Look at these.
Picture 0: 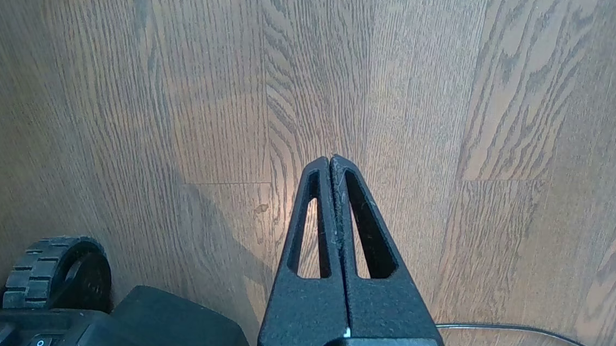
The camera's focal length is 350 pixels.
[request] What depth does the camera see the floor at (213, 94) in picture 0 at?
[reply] 42.7 cm
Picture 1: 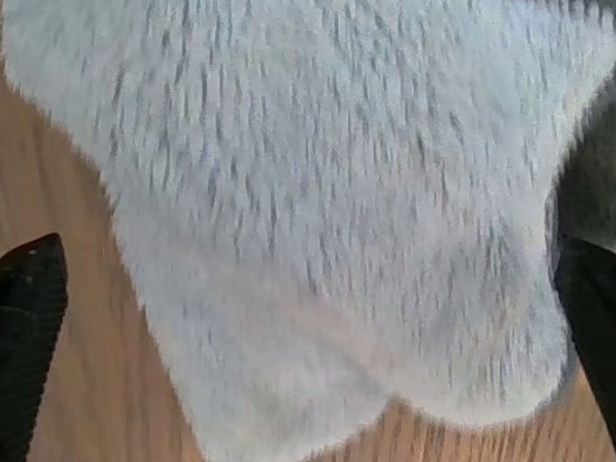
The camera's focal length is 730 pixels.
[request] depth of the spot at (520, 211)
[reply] 12.4 cm
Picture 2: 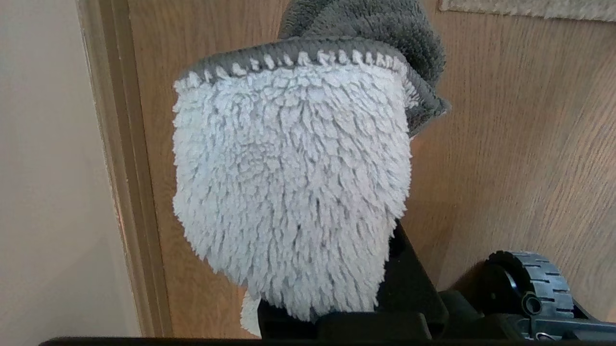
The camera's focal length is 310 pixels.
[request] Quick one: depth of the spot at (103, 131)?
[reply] 39.2 cm
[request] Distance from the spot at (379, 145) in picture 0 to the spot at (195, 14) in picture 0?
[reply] 26.7 cm
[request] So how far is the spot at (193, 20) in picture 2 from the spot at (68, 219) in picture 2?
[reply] 28.5 cm
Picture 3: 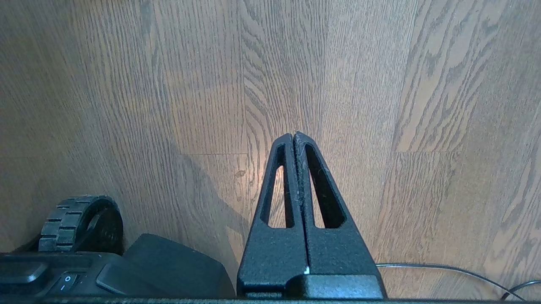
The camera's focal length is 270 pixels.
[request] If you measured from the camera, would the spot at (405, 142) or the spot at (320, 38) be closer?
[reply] the spot at (320, 38)
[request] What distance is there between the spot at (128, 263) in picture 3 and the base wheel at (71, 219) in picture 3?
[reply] 14.2 cm
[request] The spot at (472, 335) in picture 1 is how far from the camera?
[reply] 12.8 cm
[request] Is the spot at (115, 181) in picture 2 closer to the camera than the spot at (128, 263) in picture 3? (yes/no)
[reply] no
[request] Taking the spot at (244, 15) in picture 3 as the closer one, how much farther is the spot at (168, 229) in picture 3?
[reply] 16.1 cm
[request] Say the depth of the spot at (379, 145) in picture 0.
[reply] 45.0 cm
